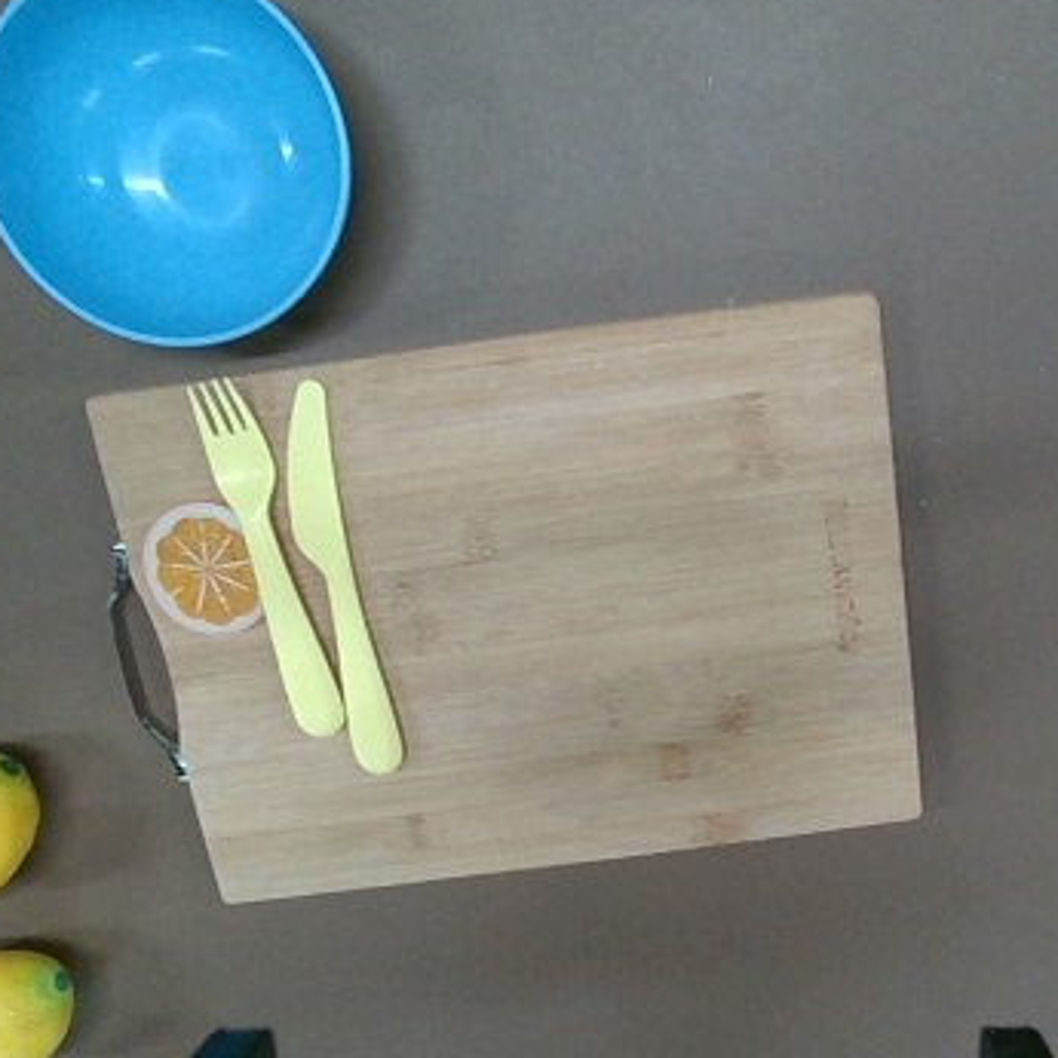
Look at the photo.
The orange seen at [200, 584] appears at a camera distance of 504mm.
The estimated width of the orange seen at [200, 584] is 47mm.
